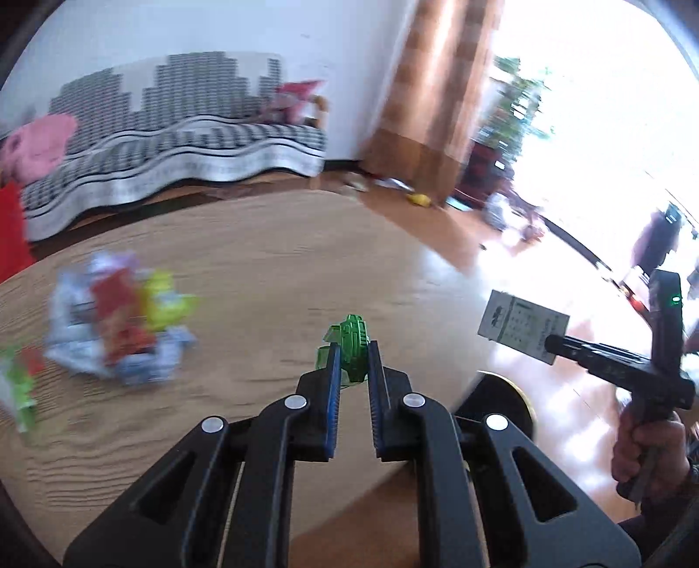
camera-to-surface at (282, 223) distance = 0.464 m.
larger camera distance the surface at (274, 375) or the surface at (225, 276) = The surface at (225, 276).
distance camera to the surface at (442, 151) = 1.734 m.
